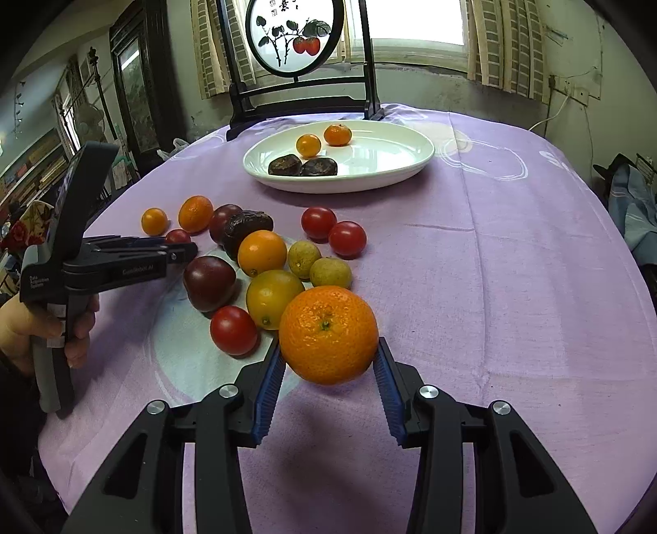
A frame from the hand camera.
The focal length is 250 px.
### Which is at less depth: pixel (242, 245) or pixel (390, 157)?
It's pixel (242, 245).

### Looking at this photo, what's the depth of pixel (536, 198)? Answer in centimetres.
I'd estimate 22.6 cm.

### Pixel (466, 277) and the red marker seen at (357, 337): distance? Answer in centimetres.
I don't see the red marker anywhere in the frame.

### What depth does the camera see the purple tablecloth seen at (492, 267) at? Answer in centimetres.
17.4 cm or so.

